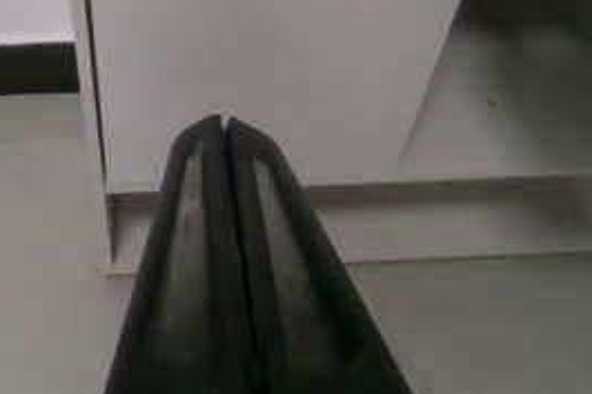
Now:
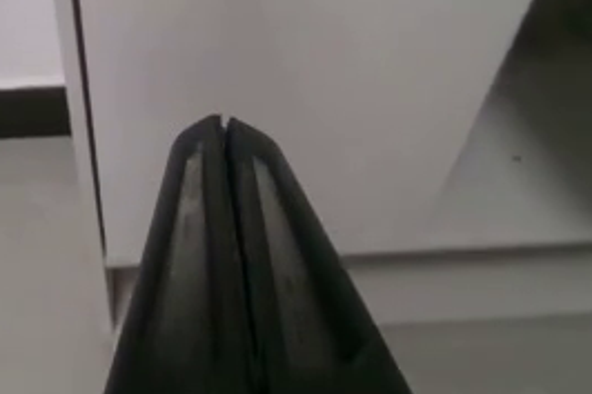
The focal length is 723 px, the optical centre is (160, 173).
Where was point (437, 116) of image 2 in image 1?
[410, 44]
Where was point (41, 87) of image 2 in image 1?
[47, 45]
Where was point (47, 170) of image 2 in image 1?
[52, 124]
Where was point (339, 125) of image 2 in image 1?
[322, 52]
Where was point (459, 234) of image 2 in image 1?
[435, 168]
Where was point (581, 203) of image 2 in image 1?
[548, 143]
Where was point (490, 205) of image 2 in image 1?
[464, 144]
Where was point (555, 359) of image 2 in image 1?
[526, 296]
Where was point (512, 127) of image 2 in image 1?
[486, 77]
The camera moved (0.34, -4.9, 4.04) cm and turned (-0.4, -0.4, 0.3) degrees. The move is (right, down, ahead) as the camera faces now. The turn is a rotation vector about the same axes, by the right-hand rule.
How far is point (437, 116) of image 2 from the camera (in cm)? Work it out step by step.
In image 1: (410, 44)
Lens distortion: small
Without the rotation = (410, 44) rotated by (0.4, 0.4, -0.3) degrees = (415, 37)
Disparity in y = 37 − 116 = -79 px
Pixels from centre = 37 − 173 = -136 px
Depth = (focal length × move down − pixels from centre × move ahead) / disparity = (723 × (-4.9) − (-136) × 4.04) / (-79) = (-3542.7 − (-549.44)) / (-79) = -2993.26 / (-79) = 37.9 cm
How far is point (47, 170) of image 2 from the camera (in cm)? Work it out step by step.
In image 1: (52, 124)
Lens distortion: small
Without the rotation = (52, 124) rotated by (0.4, 0.4, -0.3) degrees = (57, 120)
Disparity in y = 120 − 170 = -50 px
Pixels from centre = 120 − 173 = -53 px
Depth = (focal length × move down − pixels from centre × move ahead) / disparity = (723 × (-4.9) − (-53) × 4.04) / (-50) = (-3542.7 − (-214.12)) / (-50) = -3328.58 / (-50) = 66.6 cm
